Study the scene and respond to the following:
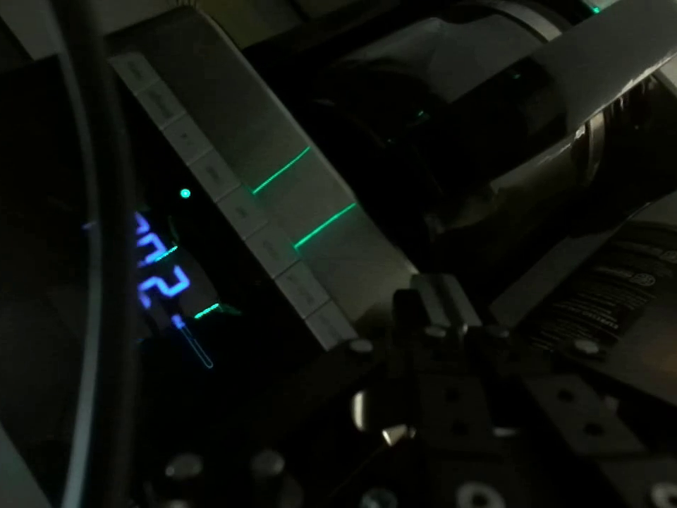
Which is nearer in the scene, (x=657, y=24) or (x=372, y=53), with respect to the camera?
(x=657, y=24)

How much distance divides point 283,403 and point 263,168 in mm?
103

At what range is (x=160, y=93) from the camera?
0.603 feet

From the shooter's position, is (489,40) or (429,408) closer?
(429,408)

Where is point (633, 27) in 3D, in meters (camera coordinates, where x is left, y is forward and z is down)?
(-0.109, 0.191, -0.084)

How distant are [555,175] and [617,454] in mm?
207

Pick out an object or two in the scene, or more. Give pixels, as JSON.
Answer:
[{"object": "cable", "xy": [104, 212]}]

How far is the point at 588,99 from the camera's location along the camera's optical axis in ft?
0.58

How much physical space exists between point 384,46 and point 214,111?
118mm

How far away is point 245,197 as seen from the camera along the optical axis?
176mm

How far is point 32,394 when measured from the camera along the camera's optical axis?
0.471 ft

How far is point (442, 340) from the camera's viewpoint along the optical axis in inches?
4.93

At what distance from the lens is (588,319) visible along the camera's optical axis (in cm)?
28.0

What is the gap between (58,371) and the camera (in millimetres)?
148

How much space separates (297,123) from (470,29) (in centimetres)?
13.0

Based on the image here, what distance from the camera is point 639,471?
0.247 feet

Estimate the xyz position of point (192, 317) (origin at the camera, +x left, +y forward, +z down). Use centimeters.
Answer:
(4.5, 16.1, 2.0)
